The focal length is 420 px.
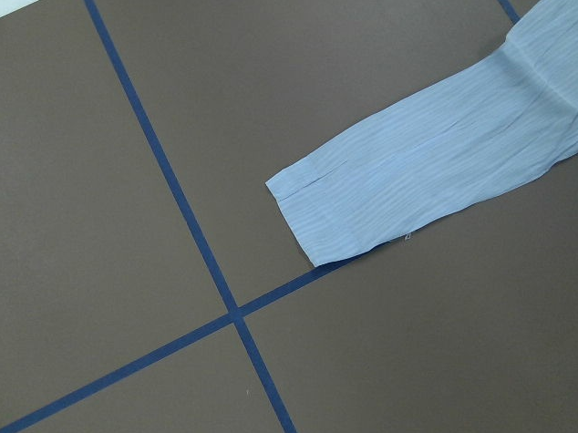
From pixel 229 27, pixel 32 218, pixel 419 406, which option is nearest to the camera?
pixel 419 406

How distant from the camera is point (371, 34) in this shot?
1.478 feet

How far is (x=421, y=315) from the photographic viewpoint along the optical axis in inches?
15.73

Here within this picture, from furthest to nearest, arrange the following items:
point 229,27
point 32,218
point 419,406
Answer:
1. point 229,27
2. point 32,218
3. point 419,406

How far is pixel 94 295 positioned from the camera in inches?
16.02

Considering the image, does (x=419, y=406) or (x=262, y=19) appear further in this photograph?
(x=262, y=19)

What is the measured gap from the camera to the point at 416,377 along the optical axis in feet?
1.280

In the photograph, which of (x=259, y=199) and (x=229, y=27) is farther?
(x=229, y=27)

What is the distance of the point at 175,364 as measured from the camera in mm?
395

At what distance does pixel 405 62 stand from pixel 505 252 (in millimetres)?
217

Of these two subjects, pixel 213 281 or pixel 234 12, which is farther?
pixel 234 12

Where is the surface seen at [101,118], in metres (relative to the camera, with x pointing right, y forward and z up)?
(-0.194, 0.439, 0.102)

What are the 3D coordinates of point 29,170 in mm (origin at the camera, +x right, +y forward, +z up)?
(-263, 430, 47)

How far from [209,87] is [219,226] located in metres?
0.148

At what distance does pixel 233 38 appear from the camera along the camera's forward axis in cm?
45.2

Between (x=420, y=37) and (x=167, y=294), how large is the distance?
37.0cm

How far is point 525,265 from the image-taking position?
40.6cm

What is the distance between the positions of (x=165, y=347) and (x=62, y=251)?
0.140 metres

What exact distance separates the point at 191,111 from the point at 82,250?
176 mm

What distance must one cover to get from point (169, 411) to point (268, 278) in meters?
0.151

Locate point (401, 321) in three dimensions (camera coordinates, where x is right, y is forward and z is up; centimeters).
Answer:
(10.6, 39.9, -9.9)

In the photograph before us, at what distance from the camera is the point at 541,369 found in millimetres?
389

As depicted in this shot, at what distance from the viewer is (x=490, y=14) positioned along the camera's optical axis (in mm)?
453
